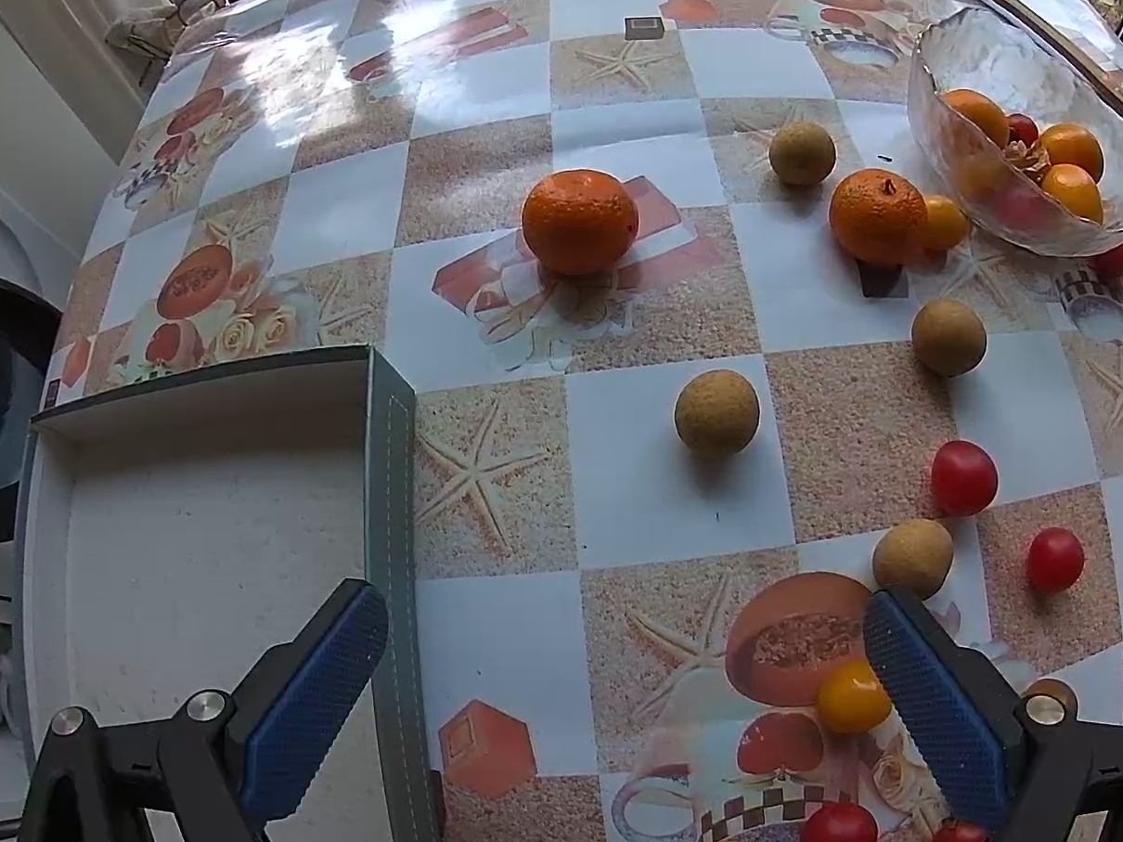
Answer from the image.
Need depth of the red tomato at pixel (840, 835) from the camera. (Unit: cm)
Depth: 12.1 cm.

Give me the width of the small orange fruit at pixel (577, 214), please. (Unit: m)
Probably around 0.038 m.

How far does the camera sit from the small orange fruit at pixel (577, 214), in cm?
Approximately 17.1 cm.

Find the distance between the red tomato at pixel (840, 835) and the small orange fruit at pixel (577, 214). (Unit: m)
Looks like 0.201 m.

